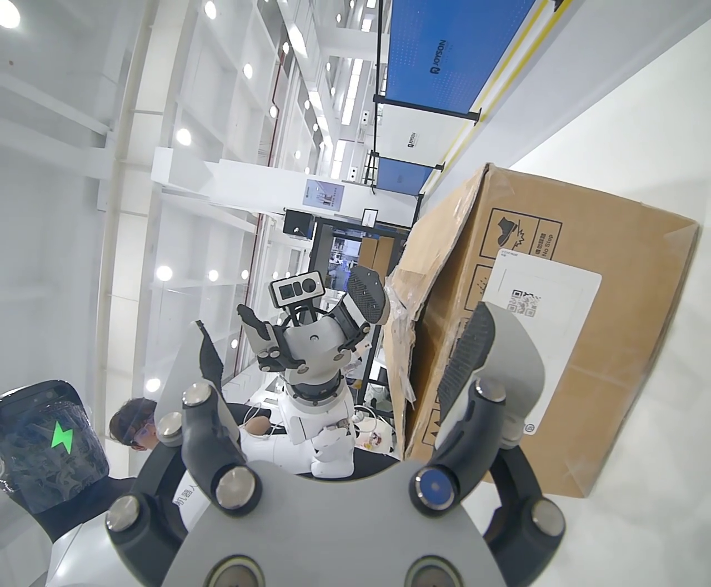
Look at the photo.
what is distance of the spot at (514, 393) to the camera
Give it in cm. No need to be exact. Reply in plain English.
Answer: Seen from the camera, the spot at (514, 393) lies at a depth of 7cm.
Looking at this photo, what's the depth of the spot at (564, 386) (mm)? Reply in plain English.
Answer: Measured from the camera, the spot at (564, 386) is 197mm away.
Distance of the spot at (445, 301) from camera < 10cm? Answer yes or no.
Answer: no
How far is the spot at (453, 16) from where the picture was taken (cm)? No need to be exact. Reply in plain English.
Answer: The spot at (453, 16) is at a depth of 177cm.
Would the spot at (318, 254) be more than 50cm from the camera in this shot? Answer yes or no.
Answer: yes
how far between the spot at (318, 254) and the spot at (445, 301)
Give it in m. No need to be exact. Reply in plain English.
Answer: The distance from the spot at (318, 254) to the spot at (445, 301) is 0.97m.
